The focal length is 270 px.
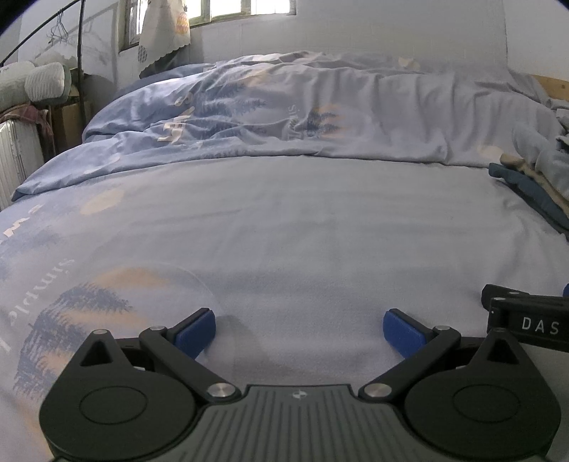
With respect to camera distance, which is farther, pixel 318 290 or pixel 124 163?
pixel 124 163

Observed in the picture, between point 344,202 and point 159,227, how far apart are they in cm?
19.3

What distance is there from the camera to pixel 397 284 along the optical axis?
0.17 meters

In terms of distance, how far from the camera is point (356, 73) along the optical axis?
644mm

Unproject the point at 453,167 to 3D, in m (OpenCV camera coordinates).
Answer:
(0.300, -0.157, 0.433)

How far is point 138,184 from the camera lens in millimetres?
350

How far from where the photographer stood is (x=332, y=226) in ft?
0.77

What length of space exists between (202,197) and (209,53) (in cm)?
108.8

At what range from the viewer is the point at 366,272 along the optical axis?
183 millimetres

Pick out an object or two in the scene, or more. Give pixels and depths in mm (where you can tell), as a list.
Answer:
- radiator (17, 156)
- curtained window (164, 32)
- rumpled printed duvet (284, 110): 591 mm

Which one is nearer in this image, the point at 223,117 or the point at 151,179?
the point at 151,179

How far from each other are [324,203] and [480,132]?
598mm

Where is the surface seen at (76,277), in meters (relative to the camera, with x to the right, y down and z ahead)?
(-0.193, 0.024, 0.171)

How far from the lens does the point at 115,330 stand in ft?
0.43

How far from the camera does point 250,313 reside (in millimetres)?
152

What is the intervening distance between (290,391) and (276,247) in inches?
5.96

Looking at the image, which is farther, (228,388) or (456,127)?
(456,127)

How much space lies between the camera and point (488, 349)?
0.07 metres
